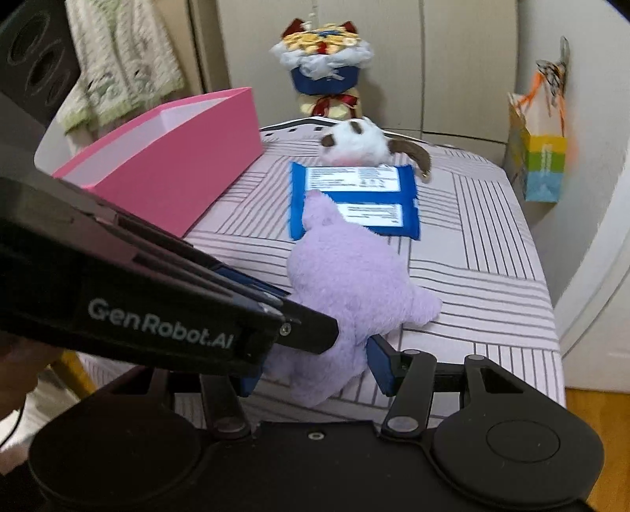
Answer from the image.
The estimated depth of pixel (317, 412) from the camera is 16.2 cm.
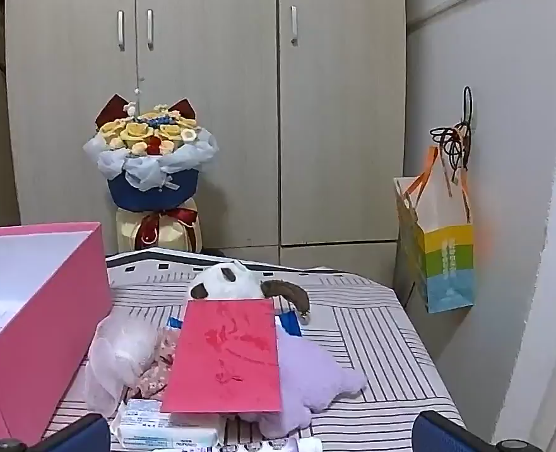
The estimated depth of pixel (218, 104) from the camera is 116.8 cm.
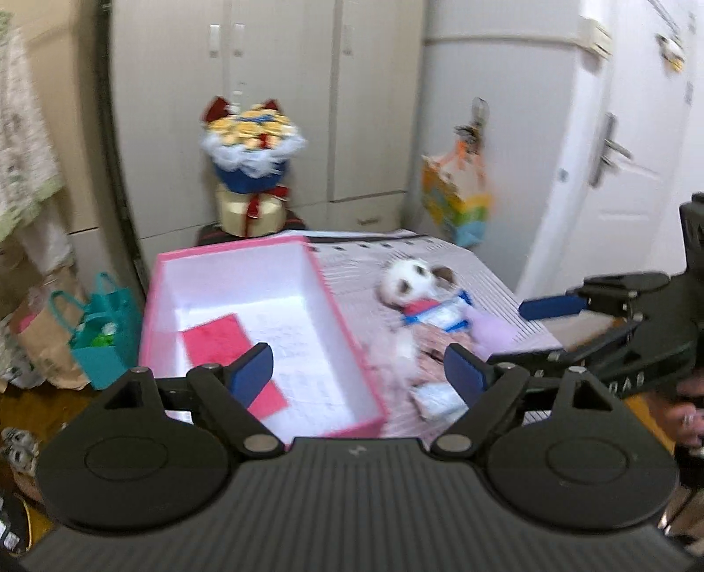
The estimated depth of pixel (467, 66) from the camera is 88.3 cm.
